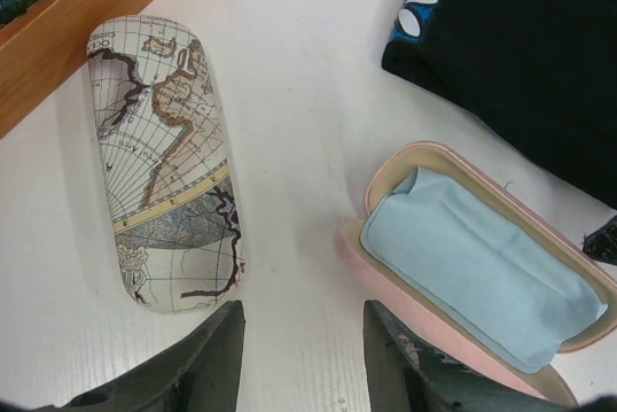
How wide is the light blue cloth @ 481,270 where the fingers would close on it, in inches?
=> ~2.3 in
